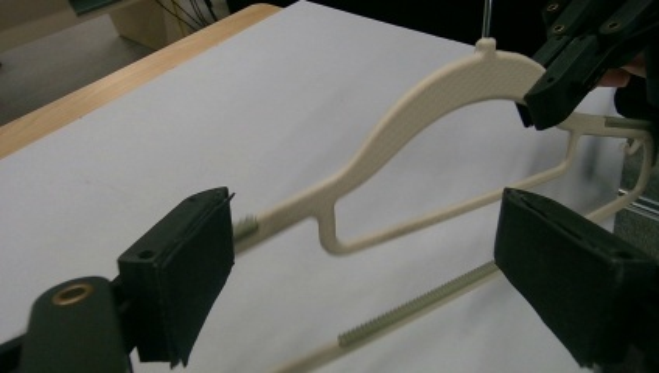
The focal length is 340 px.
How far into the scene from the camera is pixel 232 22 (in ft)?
1.861

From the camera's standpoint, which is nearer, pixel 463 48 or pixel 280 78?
pixel 280 78

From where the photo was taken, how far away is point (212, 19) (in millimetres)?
1724

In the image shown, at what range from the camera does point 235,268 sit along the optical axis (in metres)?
0.247

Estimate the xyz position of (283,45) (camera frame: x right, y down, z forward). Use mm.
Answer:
(-65, -197, 471)

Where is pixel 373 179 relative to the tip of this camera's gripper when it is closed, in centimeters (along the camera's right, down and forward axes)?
(3.0, -1.4, 19.0)

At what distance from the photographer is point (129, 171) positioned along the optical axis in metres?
0.313

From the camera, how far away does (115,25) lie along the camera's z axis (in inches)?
70.00

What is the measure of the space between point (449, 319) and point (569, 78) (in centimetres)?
15.6

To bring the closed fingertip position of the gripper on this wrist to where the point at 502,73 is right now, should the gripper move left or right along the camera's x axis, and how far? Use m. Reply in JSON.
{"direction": "right", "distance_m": 0.065}

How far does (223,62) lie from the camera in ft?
1.451

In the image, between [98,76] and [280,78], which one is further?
[98,76]

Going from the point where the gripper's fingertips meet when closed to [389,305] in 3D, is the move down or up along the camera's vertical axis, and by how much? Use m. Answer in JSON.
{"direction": "down", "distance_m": 0.073}

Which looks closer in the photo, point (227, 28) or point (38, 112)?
point (38, 112)

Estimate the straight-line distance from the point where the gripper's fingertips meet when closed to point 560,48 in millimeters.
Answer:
134

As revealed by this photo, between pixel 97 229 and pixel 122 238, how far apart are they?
26mm

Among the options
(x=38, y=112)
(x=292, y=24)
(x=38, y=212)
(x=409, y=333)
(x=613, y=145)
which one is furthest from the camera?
(x=292, y=24)

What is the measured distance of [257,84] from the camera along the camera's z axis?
1.339 ft

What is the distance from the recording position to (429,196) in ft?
0.950

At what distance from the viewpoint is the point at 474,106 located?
376mm

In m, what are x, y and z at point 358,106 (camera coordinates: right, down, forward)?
(0.032, -0.090, 0.378)

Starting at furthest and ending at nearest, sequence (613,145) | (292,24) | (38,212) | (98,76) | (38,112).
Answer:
(98,76) > (292,24) > (38,112) > (613,145) > (38,212)

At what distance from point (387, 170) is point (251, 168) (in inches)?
5.00

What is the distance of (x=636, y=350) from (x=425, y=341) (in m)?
0.166

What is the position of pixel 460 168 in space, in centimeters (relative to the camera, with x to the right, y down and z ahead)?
(12.1, -1.7, 31.3)

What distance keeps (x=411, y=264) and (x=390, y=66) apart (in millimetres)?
284
